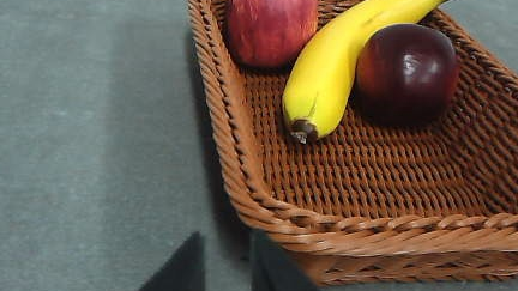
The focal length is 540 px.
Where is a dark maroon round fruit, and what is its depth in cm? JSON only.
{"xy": [407, 68], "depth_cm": 33.8}
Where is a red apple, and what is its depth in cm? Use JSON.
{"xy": [271, 16], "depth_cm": 37.9}
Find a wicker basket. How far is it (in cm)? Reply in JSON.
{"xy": [377, 176], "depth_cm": 32.6}
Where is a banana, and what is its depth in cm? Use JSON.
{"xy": [341, 49], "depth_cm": 36.8}
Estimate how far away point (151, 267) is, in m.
0.261
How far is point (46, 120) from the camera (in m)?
0.351
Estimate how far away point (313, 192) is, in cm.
30.6
